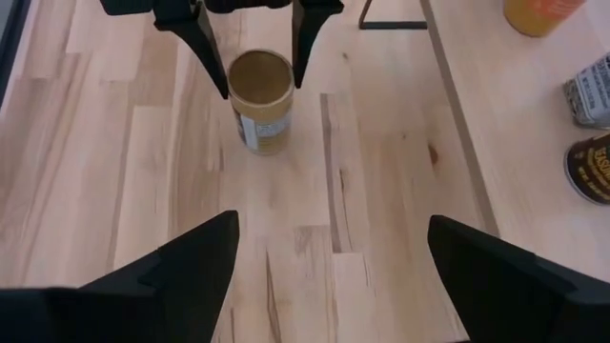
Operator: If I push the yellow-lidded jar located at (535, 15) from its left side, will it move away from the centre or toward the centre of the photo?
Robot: Away from the centre
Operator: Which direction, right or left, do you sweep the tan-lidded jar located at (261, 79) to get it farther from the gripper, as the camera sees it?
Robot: Left
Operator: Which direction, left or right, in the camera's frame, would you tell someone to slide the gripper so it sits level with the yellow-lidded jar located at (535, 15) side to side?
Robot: Right
